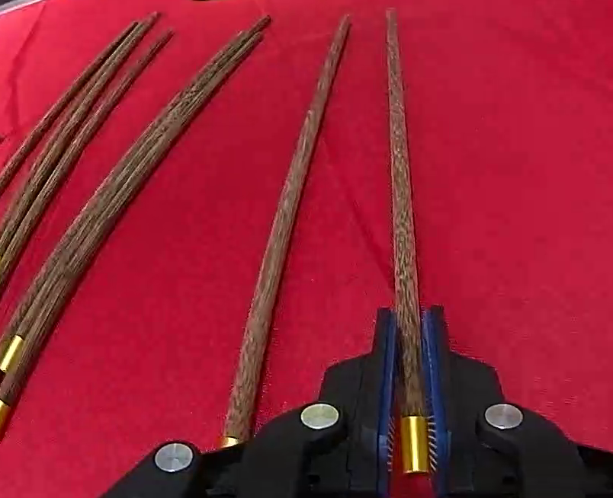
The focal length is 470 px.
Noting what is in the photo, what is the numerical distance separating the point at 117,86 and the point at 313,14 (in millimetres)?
131

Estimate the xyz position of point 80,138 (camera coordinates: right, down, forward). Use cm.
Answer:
(-12.4, -5.5, 22.7)

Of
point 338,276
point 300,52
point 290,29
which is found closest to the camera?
point 338,276

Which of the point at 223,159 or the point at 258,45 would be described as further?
the point at 258,45

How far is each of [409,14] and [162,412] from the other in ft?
0.825

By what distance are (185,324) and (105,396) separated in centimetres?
3.8

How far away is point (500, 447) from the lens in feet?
0.221

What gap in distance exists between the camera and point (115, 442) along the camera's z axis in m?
0.131

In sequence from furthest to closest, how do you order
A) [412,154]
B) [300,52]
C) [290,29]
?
[290,29], [300,52], [412,154]

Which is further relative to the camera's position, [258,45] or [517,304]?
[258,45]

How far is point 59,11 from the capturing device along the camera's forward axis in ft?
1.345

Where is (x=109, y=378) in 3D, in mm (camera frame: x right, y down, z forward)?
(-68, 44, 145)

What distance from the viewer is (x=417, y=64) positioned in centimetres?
21.9

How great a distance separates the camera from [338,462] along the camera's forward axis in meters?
0.071

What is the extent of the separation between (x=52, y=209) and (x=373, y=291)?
15.9 centimetres

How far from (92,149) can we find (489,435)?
22.7 centimetres

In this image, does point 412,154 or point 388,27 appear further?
point 388,27

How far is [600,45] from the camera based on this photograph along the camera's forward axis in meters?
0.210

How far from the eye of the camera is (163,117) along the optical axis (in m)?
0.224

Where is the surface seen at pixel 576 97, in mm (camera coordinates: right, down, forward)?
(125, -71, 185)

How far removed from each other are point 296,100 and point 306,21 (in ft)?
0.291

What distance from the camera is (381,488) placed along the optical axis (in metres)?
0.064

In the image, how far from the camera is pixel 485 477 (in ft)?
0.207
